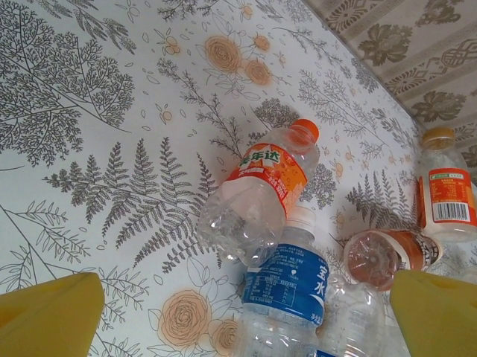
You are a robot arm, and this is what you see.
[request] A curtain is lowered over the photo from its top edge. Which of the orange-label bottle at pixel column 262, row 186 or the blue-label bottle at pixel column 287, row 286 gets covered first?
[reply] The orange-label bottle
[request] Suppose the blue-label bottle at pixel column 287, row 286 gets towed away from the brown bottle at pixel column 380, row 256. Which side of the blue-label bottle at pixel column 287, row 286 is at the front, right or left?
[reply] Left
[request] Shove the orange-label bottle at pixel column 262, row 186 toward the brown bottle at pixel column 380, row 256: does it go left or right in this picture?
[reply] Right
